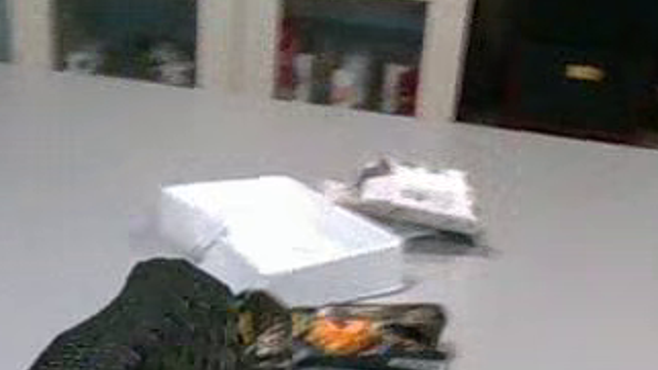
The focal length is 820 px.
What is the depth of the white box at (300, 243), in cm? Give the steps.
Physical span ≈ 16.4 cm
Edge pixels: (159, 209), (402, 268)
Apparent span = √((402 − 159)² + (268 − 209)²) = 250 px
Distance from the camera = focal length × physical span / apparent span = 820 × 16.4 / 250 = 53.8 cm
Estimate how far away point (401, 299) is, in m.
0.506
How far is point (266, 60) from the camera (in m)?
1.279
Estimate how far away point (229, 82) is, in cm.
128.7
